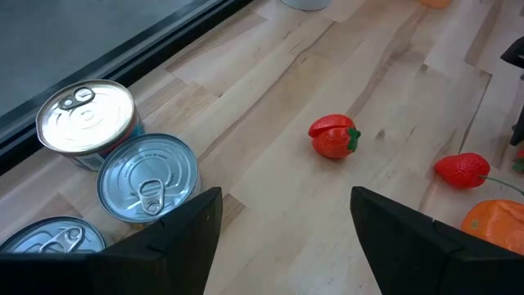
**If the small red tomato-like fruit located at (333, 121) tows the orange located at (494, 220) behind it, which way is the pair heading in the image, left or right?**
left

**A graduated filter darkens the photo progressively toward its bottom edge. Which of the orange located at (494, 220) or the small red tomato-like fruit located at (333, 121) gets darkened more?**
the orange

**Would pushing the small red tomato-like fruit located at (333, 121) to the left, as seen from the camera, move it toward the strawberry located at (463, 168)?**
no

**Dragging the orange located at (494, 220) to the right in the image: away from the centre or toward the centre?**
away from the centre

